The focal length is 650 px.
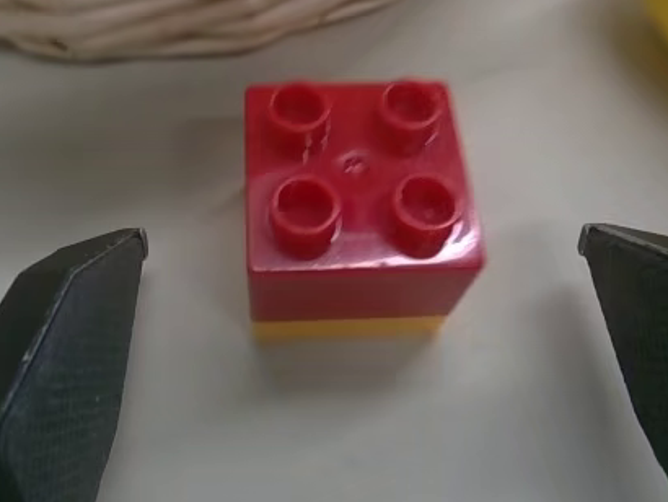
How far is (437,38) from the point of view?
138 mm

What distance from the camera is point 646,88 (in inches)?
5.29

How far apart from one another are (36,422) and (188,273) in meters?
0.05

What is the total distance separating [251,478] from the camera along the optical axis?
0.10 metres

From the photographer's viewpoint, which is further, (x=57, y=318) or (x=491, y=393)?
(x=491, y=393)

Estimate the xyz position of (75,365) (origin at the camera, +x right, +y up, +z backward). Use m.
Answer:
(-0.028, -0.013, -0.070)

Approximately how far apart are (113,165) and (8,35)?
0.114 feet

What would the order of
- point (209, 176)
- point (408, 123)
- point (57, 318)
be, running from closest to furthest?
point (57, 318)
point (408, 123)
point (209, 176)

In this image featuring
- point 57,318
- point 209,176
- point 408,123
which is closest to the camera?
point 57,318

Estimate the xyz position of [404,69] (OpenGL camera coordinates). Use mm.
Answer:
(15, 39, -135)

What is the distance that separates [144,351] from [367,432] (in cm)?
3.8

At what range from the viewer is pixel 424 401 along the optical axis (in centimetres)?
10.5

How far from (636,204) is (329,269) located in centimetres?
6.8

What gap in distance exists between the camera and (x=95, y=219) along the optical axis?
114mm

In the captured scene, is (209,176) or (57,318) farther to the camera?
(209,176)

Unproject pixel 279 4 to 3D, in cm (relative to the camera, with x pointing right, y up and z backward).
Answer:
(-1.0, 4.7, -11.7)

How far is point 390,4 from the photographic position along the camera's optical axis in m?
0.14

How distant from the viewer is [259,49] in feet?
0.44

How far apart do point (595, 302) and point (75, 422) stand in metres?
0.08

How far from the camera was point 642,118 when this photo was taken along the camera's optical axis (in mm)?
131

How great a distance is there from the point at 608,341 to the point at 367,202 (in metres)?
0.05

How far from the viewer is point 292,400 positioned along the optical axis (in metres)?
0.10

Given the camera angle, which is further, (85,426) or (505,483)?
(505,483)
